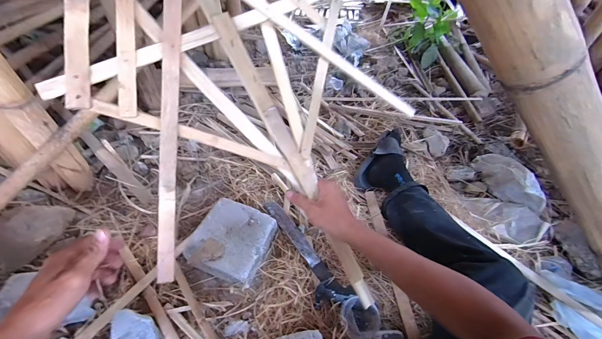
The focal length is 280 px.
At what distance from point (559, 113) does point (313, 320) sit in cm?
65.2

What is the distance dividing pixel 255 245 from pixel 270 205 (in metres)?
0.166

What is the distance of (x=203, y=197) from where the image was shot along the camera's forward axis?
98.5 cm

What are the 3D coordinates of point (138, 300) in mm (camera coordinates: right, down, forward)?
(-426, 344, 736)

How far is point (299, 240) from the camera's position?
0.841m

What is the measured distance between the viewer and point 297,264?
80.7 centimetres

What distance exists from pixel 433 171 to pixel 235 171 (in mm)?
719

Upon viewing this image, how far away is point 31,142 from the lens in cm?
78.6

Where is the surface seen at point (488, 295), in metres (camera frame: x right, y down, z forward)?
(0.268, 0.179, 0.400)

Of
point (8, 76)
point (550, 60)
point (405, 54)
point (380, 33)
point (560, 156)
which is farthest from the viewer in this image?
point (380, 33)

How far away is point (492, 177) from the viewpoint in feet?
3.233

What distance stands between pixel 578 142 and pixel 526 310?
37.6 cm

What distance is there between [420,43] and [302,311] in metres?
1.592

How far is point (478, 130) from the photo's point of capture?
1231 millimetres

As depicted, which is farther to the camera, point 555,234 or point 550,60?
point 555,234

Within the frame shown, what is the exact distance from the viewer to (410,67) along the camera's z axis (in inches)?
62.54

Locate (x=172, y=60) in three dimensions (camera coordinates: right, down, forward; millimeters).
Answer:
(-185, -156, 402)

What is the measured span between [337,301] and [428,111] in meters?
0.946

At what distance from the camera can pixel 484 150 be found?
43.54 inches

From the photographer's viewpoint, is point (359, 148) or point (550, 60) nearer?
point (550, 60)

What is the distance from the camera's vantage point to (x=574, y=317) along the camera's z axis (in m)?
0.672

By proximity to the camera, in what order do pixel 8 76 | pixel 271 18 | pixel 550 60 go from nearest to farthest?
1. pixel 550 60
2. pixel 271 18
3. pixel 8 76
